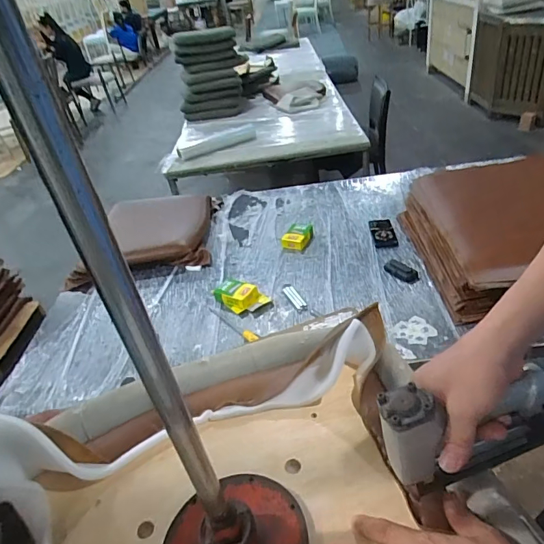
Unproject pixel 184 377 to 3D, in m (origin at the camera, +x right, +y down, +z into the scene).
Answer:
(-0.118, 0.145, 0.620)

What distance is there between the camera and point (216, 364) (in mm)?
633

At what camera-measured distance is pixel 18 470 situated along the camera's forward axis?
0.535 metres

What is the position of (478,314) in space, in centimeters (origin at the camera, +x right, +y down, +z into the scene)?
(54.6, 11.1, 112.6)

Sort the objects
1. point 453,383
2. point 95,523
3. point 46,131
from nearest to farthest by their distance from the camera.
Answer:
point 46,131
point 453,383
point 95,523

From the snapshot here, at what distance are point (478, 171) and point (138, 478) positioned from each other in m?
1.427

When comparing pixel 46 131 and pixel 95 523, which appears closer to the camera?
pixel 46 131

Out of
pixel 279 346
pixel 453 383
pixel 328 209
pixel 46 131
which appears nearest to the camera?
pixel 46 131

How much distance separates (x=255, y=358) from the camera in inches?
25.23

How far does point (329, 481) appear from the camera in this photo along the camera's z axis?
493mm

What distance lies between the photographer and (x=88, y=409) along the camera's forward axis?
60.7cm

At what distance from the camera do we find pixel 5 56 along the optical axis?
7.11 inches

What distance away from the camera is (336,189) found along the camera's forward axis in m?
1.797

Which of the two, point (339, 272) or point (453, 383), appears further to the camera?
point (339, 272)

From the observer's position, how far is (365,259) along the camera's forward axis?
1.410m

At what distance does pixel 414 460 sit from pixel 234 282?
0.960 m

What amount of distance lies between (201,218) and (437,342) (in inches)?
37.28

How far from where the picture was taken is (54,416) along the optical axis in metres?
0.606

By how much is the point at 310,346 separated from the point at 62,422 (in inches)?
13.40

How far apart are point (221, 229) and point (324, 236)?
38.5 cm

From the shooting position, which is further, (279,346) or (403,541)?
(279,346)

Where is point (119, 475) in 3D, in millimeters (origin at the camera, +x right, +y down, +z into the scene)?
(-177, 240, 536)

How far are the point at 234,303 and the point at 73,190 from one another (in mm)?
1086
